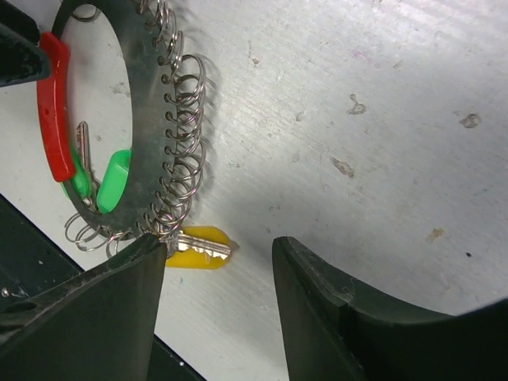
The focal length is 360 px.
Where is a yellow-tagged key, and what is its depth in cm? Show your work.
Pixel: (201, 250)
Opposite edges: (198, 227), (198, 268)
Apparent size = 268 - 227 = 41 px
True size ≈ 2.2 cm
Depth = focal length · true size / apparent size = 360 · 2.2 / 41 = 19.3 cm
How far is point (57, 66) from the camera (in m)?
0.19
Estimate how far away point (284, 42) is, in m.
0.14
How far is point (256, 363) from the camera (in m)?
0.20
